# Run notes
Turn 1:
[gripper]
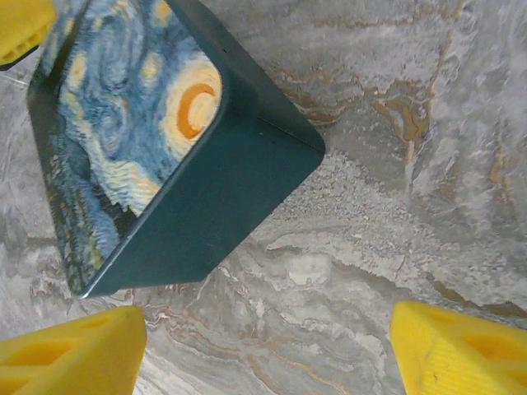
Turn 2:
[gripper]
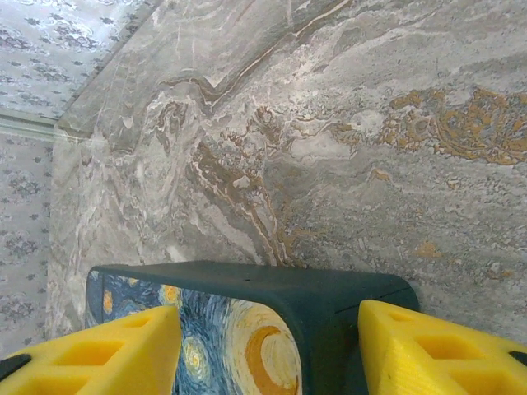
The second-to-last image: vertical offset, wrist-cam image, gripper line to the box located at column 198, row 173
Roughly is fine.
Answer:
up by 29 mm
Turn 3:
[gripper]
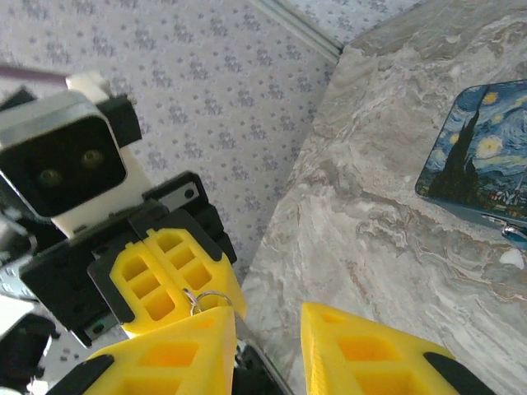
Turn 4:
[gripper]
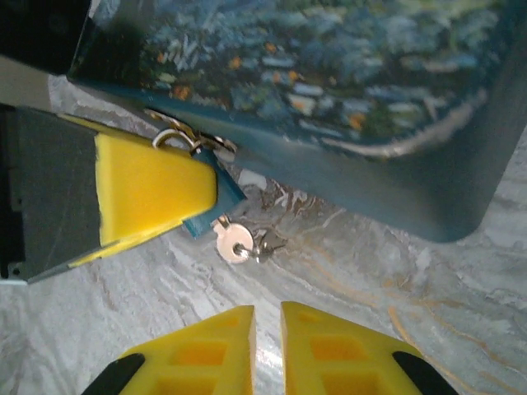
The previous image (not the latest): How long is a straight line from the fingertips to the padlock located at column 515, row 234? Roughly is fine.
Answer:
294 mm
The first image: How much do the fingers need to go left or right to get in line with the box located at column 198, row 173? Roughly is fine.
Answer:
left by 25 mm
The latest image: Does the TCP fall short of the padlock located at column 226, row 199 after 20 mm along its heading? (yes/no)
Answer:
yes
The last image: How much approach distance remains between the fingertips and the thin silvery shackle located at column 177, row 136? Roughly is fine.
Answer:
44 mm
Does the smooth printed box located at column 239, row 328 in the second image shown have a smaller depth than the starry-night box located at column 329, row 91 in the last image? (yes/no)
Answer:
no
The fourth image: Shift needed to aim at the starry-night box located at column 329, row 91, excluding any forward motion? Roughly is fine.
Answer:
right by 11 mm; up by 64 mm
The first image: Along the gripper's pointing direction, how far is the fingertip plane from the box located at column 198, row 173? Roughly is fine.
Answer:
42 mm
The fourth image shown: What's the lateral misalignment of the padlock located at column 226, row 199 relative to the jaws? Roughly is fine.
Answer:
left by 14 mm
